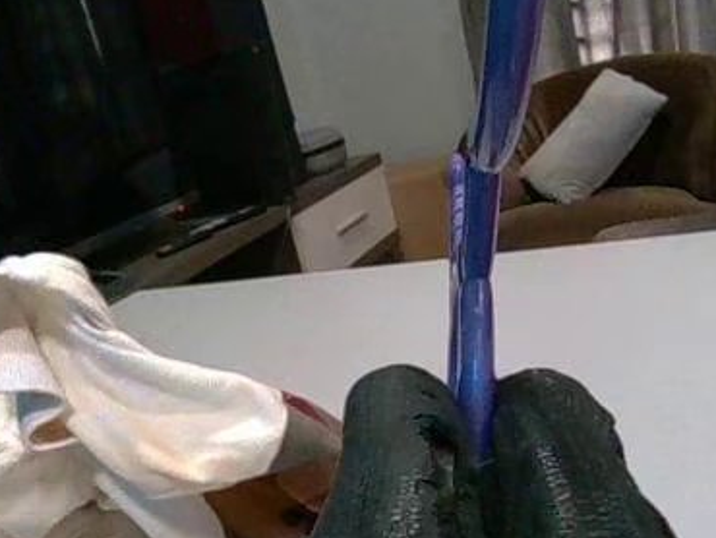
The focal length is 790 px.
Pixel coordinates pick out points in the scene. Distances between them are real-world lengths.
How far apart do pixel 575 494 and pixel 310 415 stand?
0.987ft

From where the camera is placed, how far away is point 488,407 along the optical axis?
0.088m

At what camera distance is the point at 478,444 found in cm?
8.3

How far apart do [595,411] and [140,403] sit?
0.883 feet

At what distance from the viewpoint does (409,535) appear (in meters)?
0.061

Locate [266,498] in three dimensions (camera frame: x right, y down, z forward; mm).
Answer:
(-45, 114, 385)

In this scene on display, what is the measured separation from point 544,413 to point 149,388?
0.877 ft

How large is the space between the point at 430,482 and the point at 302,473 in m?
0.303

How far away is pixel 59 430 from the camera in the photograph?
34.2 centimetres

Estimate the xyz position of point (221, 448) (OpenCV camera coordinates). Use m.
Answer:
(-0.055, 0.073, 0.319)

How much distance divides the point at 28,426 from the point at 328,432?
127mm

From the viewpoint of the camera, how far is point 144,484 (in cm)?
31.4

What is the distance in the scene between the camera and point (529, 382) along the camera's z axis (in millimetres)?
88

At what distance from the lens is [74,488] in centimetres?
36.0

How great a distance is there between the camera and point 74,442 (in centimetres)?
35.1

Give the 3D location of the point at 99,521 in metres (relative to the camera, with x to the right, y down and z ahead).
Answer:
(-0.126, 0.124, 0.384)

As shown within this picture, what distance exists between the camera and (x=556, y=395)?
0.278 feet
